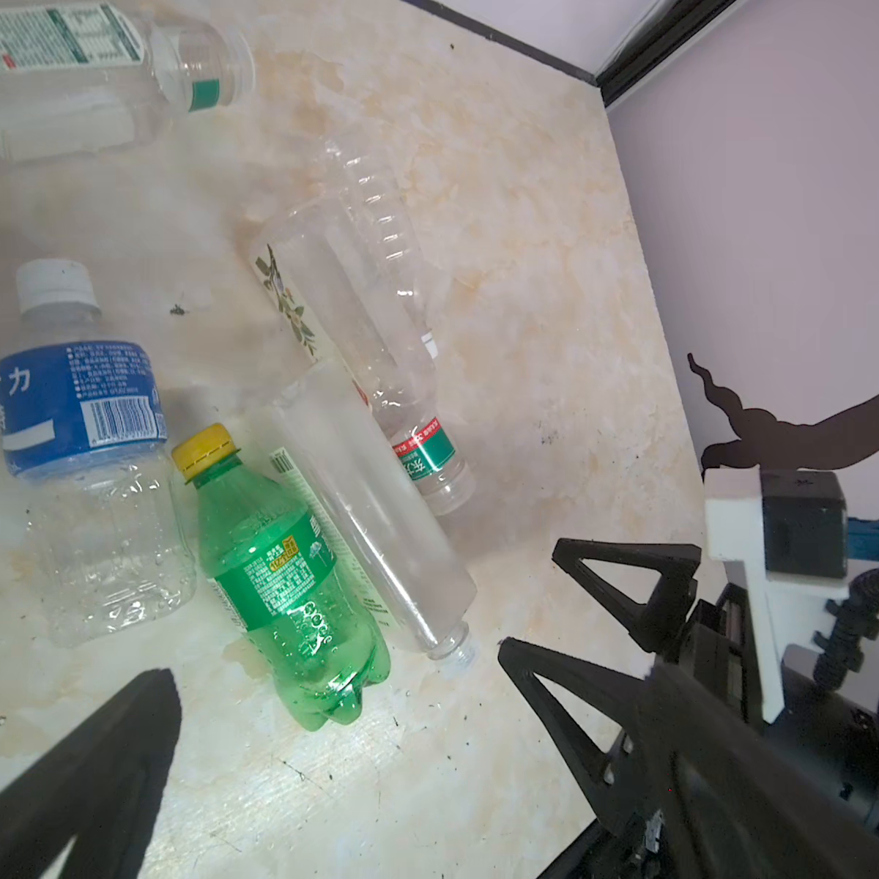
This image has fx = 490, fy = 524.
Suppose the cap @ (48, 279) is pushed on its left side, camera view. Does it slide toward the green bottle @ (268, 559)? yes
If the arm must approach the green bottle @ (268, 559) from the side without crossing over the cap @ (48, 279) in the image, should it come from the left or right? right
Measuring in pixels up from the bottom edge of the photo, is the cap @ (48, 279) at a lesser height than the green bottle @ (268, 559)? no
